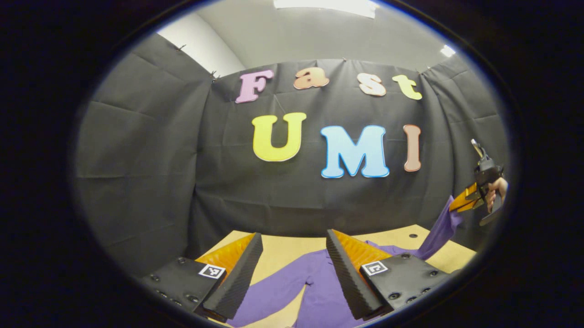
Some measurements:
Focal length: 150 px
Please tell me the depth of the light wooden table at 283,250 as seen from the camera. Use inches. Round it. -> 23in
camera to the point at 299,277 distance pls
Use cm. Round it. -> 39cm
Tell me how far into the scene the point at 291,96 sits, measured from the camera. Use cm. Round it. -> 95cm
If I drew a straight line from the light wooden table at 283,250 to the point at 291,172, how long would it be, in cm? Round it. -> 50cm
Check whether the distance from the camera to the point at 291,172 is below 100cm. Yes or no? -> yes
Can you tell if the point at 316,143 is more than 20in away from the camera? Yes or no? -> yes
